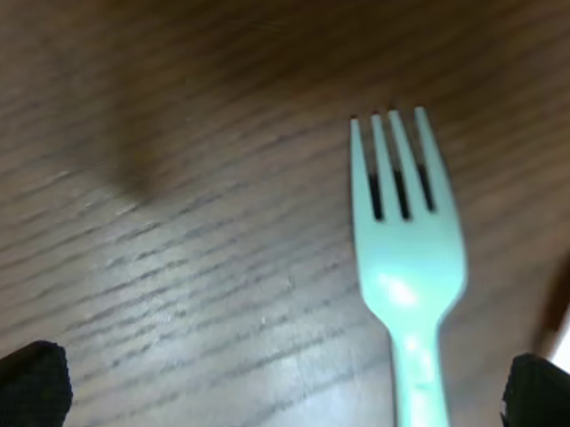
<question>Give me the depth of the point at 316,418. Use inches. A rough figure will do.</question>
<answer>6</answer>
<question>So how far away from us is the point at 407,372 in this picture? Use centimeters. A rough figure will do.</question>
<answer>14</answer>
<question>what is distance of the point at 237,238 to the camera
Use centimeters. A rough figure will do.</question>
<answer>13</answer>
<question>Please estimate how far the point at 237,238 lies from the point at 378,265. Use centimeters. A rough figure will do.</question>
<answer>4</answer>
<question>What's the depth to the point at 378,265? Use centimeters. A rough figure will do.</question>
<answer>13</answer>
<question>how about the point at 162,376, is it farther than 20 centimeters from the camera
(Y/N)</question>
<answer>N.</answer>
